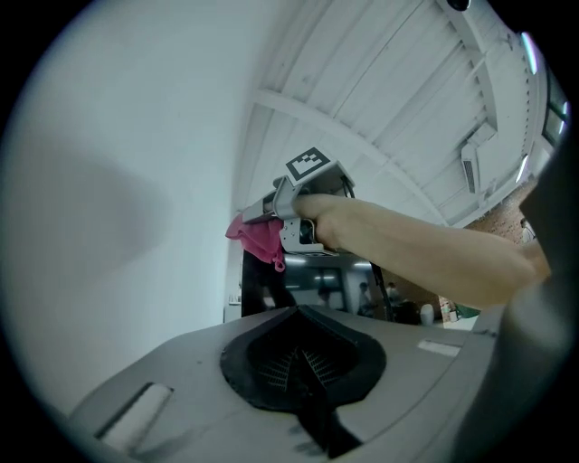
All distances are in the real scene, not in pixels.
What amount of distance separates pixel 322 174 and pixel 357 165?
175.0 cm

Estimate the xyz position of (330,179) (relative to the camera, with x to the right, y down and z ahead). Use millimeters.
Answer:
(56, -79, 186)

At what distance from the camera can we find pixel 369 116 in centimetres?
99.5

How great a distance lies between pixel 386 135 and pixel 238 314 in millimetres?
3126

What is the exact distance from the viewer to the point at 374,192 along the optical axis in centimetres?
193.1

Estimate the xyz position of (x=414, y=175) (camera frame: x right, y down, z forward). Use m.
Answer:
(1.899, -0.895, 1.596)

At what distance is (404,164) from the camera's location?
1440 mm

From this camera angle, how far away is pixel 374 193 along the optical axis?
76.83 inches

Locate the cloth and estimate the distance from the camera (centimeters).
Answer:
(260, 240), 22.5 centimeters

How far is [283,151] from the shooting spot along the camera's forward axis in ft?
4.46

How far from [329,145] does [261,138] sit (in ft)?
2.36

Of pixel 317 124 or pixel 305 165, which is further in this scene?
pixel 317 124

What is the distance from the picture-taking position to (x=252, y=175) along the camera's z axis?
1609mm

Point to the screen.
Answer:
(307,285)

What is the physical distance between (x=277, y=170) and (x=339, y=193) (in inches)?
61.24

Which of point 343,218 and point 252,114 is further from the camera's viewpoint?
point 252,114

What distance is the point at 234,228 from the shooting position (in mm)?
265

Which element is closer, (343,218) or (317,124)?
(343,218)

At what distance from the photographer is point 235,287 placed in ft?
8.30
